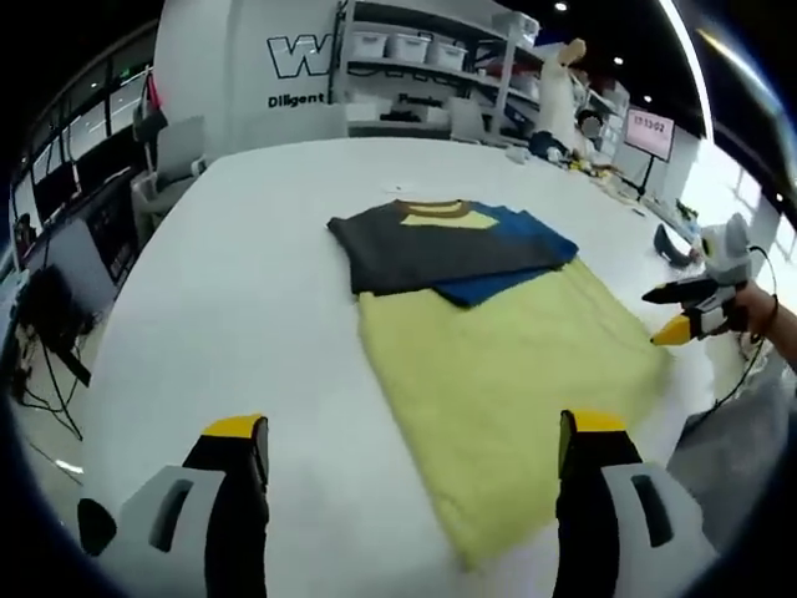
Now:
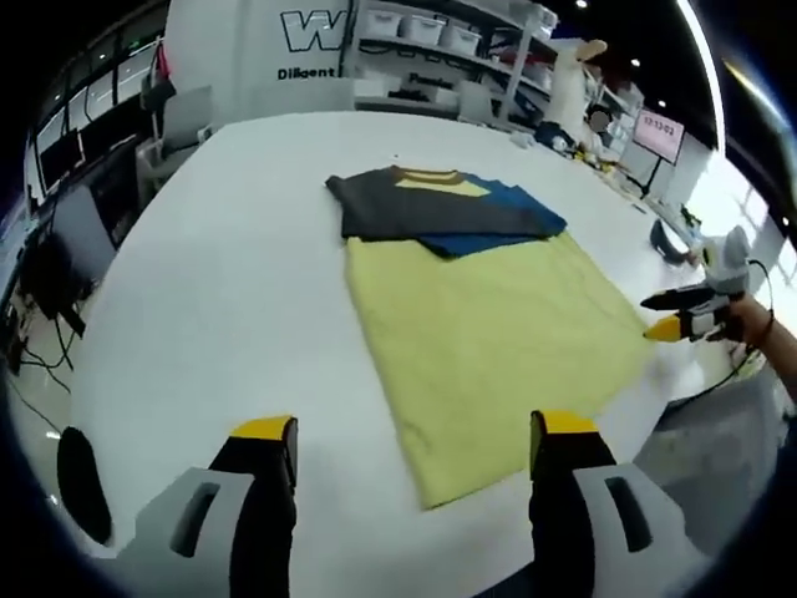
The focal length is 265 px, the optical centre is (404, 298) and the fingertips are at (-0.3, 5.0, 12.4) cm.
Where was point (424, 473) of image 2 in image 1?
[459, 538]
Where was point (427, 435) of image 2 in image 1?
[459, 501]
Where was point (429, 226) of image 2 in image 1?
[442, 271]
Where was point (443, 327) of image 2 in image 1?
[468, 387]
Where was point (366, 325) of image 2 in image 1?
[391, 396]
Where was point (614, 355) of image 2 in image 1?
[632, 383]
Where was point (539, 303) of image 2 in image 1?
[559, 344]
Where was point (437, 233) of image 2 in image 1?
[452, 279]
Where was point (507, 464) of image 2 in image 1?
[534, 516]
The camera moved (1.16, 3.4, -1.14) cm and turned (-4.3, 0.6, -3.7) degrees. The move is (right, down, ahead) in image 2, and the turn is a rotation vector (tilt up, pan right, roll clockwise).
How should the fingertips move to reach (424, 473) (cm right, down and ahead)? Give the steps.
Same point in image 1: (459, 538)
Lens distortion: too large to triangulate
Estimated depth ≈ 13.5 cm
Right of the camera ≈ 1.2 cm
Down from the camera ≈ 10.6 cm
From the fingertips = (right, down, depth) - fingertips = (1.2, 10.6, 13.5) - (-0.3, 5.0, 12.4) = (1.5, 5.6, 1.1) cm
Between the fingers? no
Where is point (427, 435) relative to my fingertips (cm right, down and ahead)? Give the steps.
Same point in image 1: (459, 501)
Lens distortion: too large to triangulate
Estimated depth ≈ 15.2 cm
Right of the camera ≈ 1.5 cm
Down from the camera ≈ 8.7 cm
From the fingertips = (right, down, depth) - fingertips = (1.5, 8.7, 15.2) - (-0.3, 5.0, 12.4) = (1.8, 3.7, 2.8) cm
Between the fingers? no
